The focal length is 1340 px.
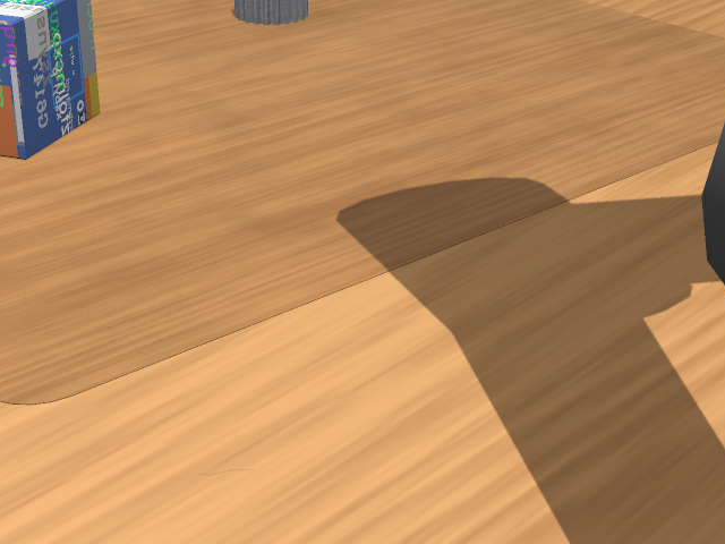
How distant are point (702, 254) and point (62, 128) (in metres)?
0.26

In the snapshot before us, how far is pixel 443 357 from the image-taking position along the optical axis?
383 mm

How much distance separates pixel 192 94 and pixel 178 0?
0.16m

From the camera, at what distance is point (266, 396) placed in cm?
36.3

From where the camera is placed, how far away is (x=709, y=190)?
0.683ft

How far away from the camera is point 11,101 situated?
0.51 metres

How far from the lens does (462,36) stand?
0.67 metres

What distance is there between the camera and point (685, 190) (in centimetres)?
49.4

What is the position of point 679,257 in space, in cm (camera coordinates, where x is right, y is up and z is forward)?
(10.4, 0.5, 44.3)

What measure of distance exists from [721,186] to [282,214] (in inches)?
10.94

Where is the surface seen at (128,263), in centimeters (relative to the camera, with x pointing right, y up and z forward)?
(-7.6, 0.3, 43.5)

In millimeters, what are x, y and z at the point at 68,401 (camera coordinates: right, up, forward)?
(-79, -35, 359)

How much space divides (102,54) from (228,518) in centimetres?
37.3

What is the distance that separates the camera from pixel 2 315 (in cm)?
40.2

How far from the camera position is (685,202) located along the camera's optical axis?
48.5 centimetres

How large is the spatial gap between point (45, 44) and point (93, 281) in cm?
13.5

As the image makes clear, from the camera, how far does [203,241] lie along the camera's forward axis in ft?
1.48
